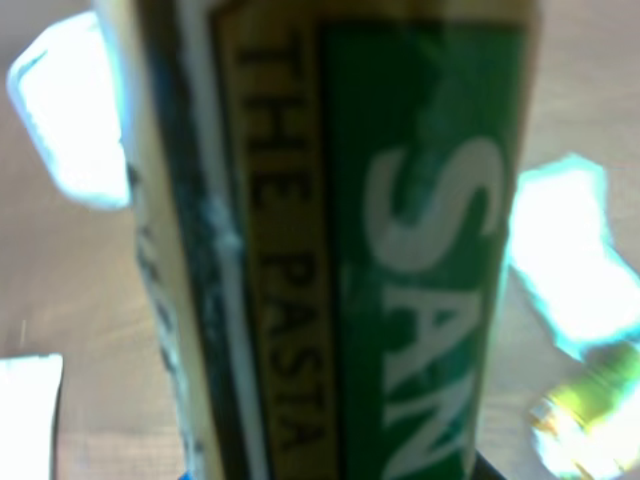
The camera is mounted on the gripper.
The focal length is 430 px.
Operator: Find the distance between the spot at x=528, y=183 and the camera. Give it in cm. A rough figure will do. Don't use digits.
Robot: thirty-three centimetres
Operator: Depth of the spot at x=38, y=382 from the viewer? Give it in cm. A rough figure will do. Don't use digits.
Robot: forty centimetres
Operator: Any idea how far the spot at x=4, y=84 is from the spot at x=528, y=183? Give it in cm. A rough figure will do. Don't use digits.
Robot: fifty-one centimetres
Operator: What distance separates the spot at x=48, y=28 from the spot at x=34, y=190? Give it in cm. A rough figure will do. Don't use digits.
Robot: sixteen centimetres
Operator: is the spot at x=538, y=251 further away than 20 centimetres from cam
Reply YES or NO.
Robot: YES
